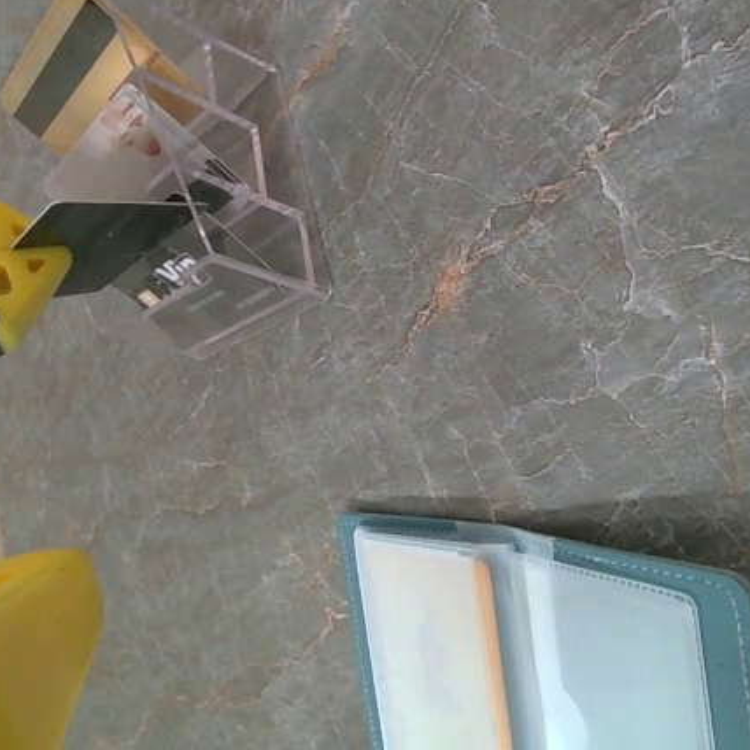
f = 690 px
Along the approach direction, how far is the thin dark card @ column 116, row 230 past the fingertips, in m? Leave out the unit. 0.160
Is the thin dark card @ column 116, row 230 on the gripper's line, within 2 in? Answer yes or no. no
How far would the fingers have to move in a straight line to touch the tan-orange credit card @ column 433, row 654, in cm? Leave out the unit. 15.3
